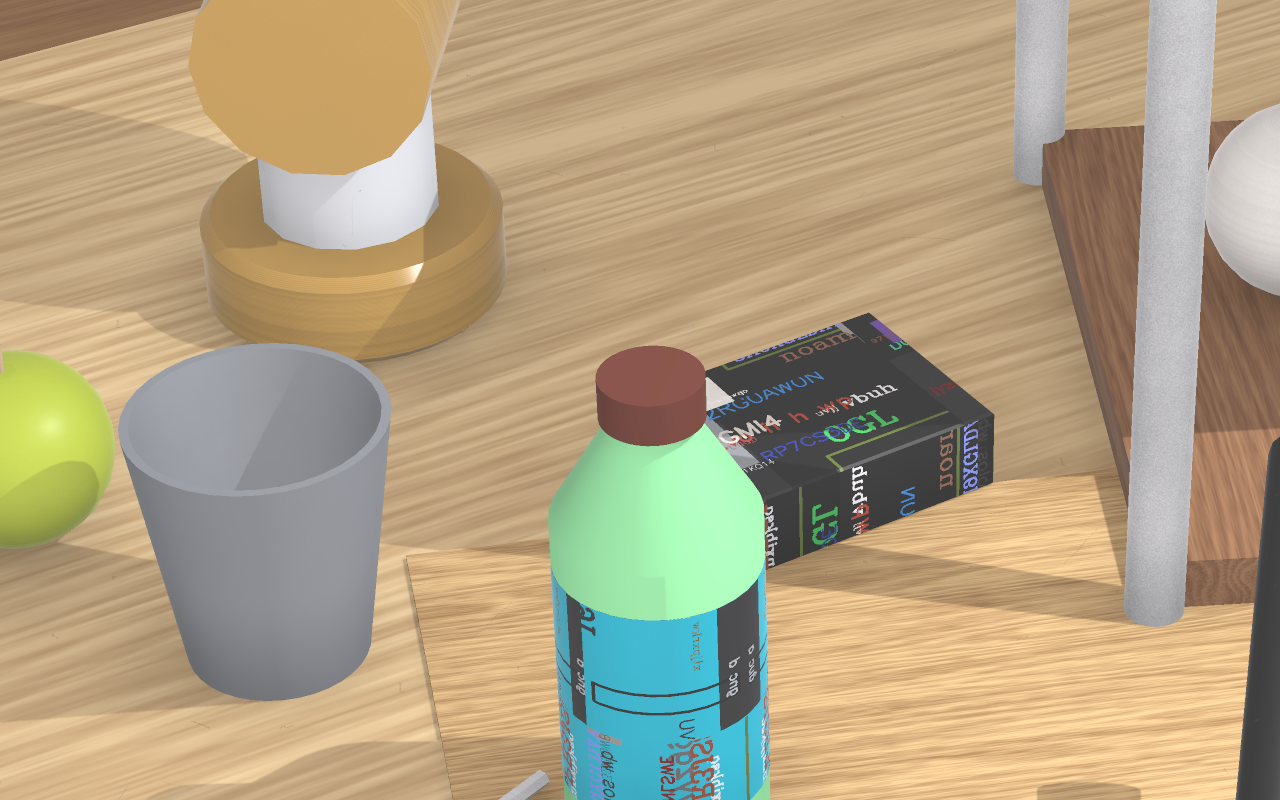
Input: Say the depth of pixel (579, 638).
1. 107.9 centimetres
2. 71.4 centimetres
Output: 1
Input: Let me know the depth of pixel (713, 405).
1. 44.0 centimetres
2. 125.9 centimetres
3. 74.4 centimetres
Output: 2
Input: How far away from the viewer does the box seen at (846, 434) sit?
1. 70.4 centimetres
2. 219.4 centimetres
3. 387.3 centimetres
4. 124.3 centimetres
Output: 4
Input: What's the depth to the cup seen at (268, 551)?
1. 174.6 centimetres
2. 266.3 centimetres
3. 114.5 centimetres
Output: 3
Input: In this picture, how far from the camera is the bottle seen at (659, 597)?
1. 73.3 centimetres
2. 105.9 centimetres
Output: 2
